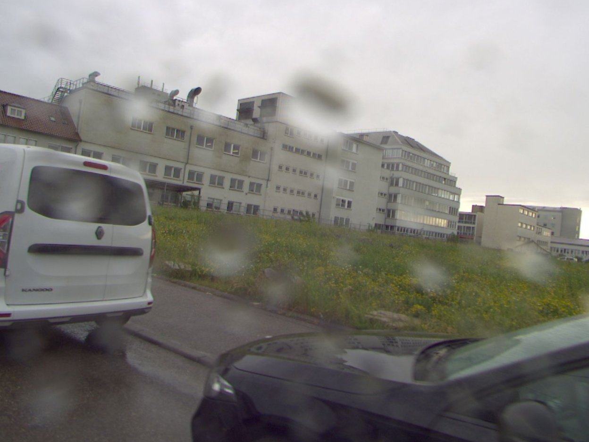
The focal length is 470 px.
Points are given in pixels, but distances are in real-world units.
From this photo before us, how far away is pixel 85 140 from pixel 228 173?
2005 cm

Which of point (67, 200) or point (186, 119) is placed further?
point (186, 119)

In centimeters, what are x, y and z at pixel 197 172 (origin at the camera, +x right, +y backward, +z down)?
(-1326, -6372, -647)

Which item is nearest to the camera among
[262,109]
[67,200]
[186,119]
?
[67,200]

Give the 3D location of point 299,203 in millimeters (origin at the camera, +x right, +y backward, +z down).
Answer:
(861, -77399, -2851)

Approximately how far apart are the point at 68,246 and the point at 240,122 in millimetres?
68703

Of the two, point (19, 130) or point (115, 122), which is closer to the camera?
point (19, 130)

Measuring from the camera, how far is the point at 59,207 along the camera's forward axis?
162 inches

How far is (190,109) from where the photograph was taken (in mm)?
64966

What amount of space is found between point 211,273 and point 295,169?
68368mm

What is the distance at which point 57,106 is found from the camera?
5558 cm

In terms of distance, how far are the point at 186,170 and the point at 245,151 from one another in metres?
10.3

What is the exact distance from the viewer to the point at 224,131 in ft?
216

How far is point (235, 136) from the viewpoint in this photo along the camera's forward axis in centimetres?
6721

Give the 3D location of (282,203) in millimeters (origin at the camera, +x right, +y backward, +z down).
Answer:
(-1954, -74657, -2665)

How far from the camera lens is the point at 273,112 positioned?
7364 cm

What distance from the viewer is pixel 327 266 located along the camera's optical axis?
12.4 meters

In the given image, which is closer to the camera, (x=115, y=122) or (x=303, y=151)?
(x=115, y=122)

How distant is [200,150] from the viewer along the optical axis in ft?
208

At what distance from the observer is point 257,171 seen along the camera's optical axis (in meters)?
70.6

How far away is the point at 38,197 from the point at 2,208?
0.90 ft

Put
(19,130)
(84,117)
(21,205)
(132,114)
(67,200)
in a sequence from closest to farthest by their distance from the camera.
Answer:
(21,205) < (67,200) < (19,130) < (84,117) < (132,114)

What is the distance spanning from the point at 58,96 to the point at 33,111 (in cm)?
624
